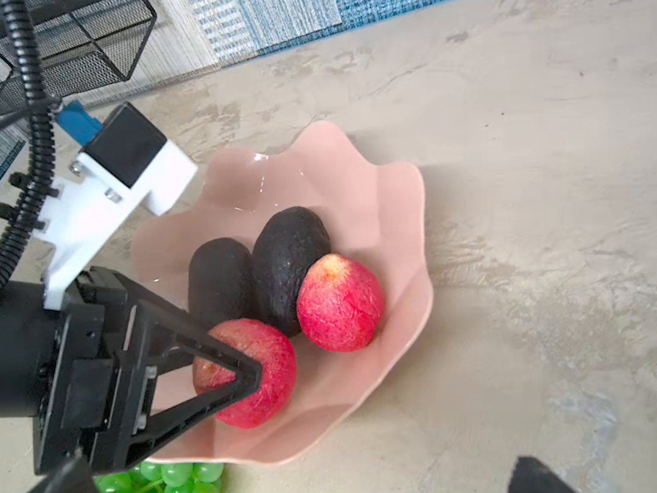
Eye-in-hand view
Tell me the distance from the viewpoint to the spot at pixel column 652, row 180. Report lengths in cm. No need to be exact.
I'd estimate 30 centimeters.
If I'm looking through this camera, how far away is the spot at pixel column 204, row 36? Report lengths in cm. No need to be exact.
Roughly 61 centimeters from the viewpoint.
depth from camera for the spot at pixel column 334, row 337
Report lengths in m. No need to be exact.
Approximately 0.26 meters.
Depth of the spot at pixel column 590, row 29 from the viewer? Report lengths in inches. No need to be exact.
About 15 inches from the camera.
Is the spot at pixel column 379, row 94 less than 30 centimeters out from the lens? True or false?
False
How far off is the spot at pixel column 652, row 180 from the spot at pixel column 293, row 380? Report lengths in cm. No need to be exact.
That's roughly 27 centimeters.
